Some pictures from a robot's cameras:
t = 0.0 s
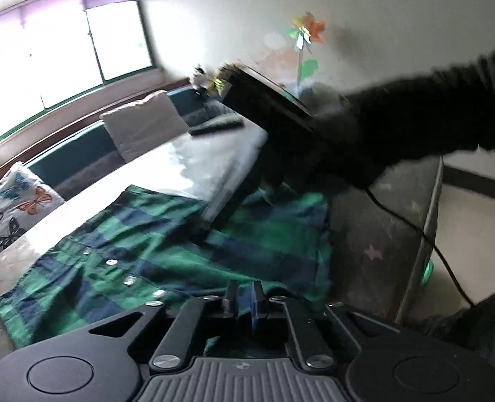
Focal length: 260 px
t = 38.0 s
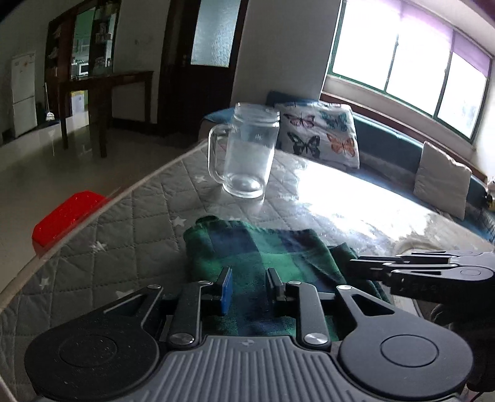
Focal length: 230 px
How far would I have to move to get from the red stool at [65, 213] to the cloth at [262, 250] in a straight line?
2.2 ft.

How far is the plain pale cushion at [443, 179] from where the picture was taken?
4.7 ft.

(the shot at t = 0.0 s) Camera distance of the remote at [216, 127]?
2.5 ft.

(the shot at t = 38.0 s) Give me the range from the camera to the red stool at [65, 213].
1.8 ft.

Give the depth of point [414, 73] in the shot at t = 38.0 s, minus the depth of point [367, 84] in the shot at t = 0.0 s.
1.0 ft.

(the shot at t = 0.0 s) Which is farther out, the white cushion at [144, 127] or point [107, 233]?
The white cushion at [144, 127].

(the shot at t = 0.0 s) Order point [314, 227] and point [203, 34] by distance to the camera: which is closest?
Point [314, 227].

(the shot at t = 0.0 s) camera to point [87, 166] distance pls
5.7 ft.

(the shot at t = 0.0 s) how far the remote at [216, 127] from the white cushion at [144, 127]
4.5 ft.

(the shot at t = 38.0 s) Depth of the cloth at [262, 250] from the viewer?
0.8 ft.

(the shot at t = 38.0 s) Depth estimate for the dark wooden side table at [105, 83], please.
5.2 ft.

